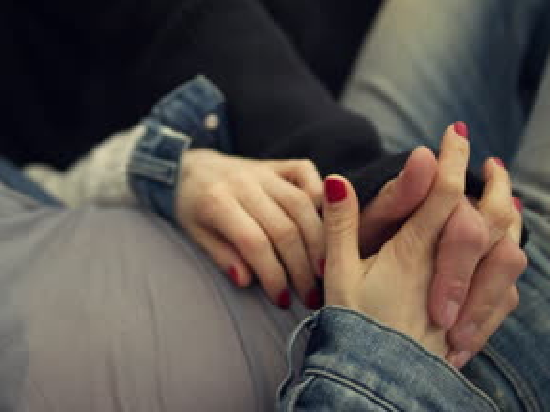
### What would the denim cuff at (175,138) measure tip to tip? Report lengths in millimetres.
110 mm end to end.

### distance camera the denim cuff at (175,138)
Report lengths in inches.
Estimated at 22.2 in.

